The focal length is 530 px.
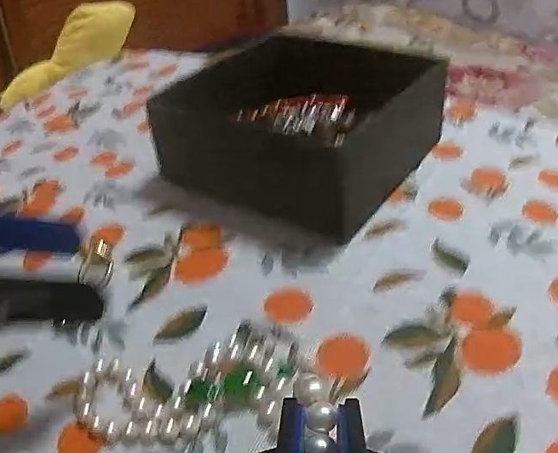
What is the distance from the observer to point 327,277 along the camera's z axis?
239mm

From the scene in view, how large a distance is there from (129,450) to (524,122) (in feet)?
1.07

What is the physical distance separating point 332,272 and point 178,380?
0.09 m

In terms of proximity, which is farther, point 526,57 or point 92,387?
point 526,57

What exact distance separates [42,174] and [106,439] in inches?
9.34

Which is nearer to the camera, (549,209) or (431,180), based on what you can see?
(549,209)

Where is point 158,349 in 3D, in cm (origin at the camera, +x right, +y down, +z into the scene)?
(-5.2, 5.1, 21.6)

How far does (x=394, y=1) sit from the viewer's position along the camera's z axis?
6.930 ft

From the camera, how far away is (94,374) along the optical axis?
20.8cm

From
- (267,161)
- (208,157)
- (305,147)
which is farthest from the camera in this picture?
(208,157)

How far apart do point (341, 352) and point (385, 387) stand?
2.4 cm

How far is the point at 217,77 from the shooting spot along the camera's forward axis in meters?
0.33

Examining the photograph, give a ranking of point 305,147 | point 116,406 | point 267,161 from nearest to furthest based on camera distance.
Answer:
point 116,406 → point 305,147 → point 267,161

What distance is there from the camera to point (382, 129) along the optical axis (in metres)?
0.25

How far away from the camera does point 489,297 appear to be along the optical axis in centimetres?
21.8

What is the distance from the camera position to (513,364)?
0.616 feet

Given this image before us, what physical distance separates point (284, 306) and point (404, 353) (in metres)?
0.06

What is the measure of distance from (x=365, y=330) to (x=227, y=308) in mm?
62

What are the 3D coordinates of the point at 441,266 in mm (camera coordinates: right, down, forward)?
(76, 18, 236)

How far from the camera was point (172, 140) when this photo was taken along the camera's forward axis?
0.944 ft

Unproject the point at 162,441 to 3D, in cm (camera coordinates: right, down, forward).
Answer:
(-4.4, 7.8, 17.9)

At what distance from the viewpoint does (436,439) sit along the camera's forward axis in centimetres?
16.7

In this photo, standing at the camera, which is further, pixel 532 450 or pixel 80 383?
pixel 80 383
